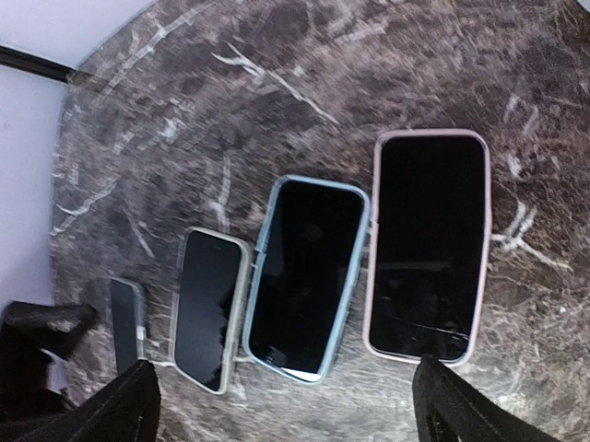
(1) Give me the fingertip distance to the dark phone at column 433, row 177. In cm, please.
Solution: 15.1
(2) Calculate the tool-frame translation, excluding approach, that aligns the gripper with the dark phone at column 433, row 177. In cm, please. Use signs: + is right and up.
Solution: [9.2, 3.4]
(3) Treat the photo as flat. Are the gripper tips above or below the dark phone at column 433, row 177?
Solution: below
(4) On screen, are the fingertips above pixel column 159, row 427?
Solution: yes
